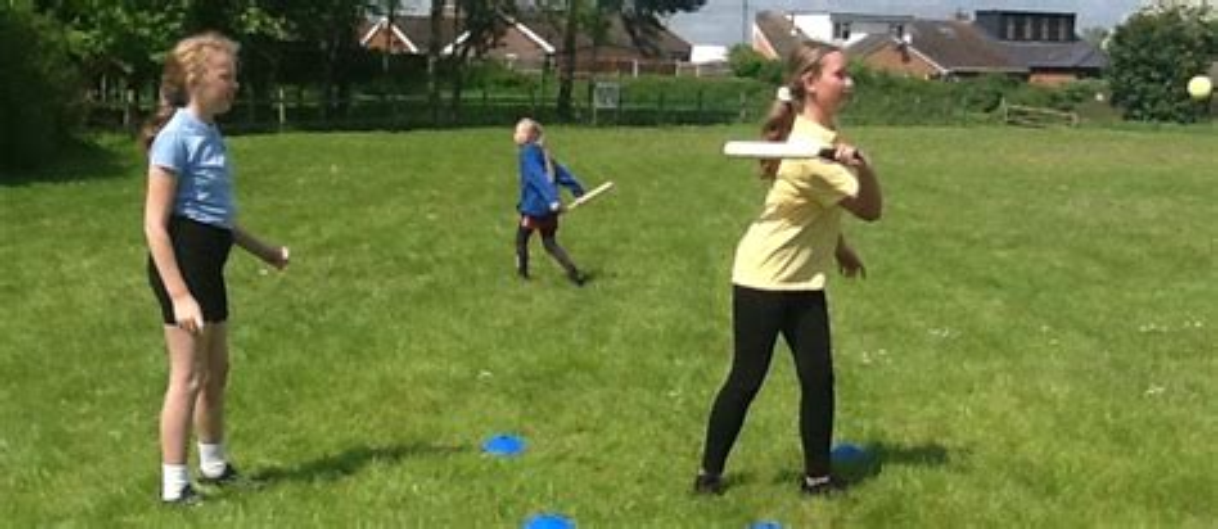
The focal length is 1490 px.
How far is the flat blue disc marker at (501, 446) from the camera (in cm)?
744.5
